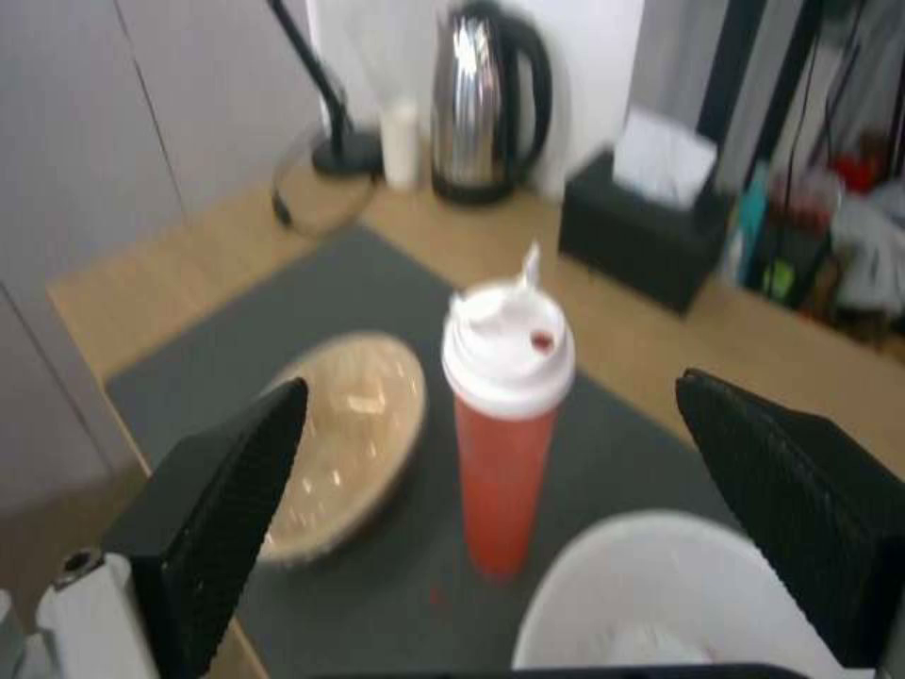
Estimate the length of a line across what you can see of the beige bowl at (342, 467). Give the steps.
Physical span ~ 18.1 cm
Edges: (339, 542), (349, 335)
Span in the image = sqrt((349 - 339)**2 + (542 - 335)**2) = 207 px
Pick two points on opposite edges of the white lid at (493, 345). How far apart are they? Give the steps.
Physical span ~ 8.3 cm
Edges: (443, 365), (564, 318)
Span in the image = sqrt((564 - 443)**2 + (365 - 318)**2) = 130 px
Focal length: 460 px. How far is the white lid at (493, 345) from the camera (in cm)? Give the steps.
Depth = focal length * physical span / span in the image = 460 * 8.3 / 130 = 29.4 cm
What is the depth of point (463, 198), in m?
0.786
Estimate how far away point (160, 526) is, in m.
0.074
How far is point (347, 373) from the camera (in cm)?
47.7
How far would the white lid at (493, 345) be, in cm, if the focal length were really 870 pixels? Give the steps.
Depth = focal length * physical span / span in the image = 870 * 8.3 / 130 = 55.5 cm
